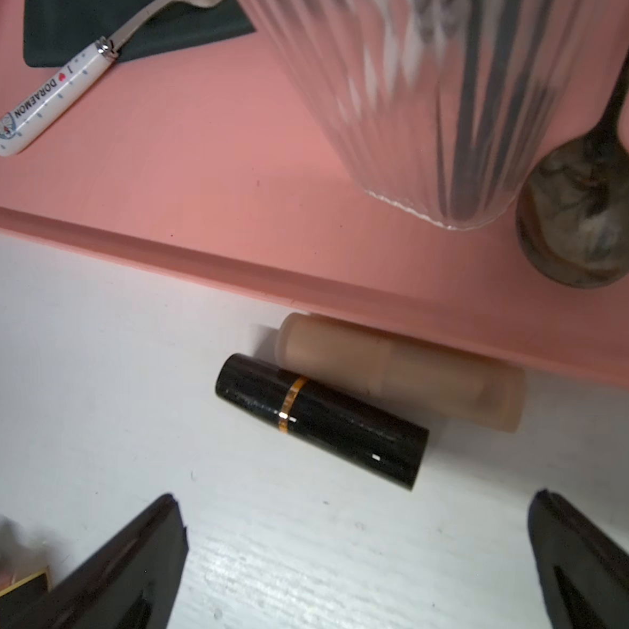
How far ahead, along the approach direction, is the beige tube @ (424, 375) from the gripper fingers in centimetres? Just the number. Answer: 3
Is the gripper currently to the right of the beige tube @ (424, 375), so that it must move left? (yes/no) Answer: No.
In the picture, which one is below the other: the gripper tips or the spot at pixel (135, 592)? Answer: The spot at pixel (135, 592).
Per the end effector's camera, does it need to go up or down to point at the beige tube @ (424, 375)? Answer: up
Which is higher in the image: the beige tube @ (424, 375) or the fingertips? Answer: The beige tube @ (424, 375).
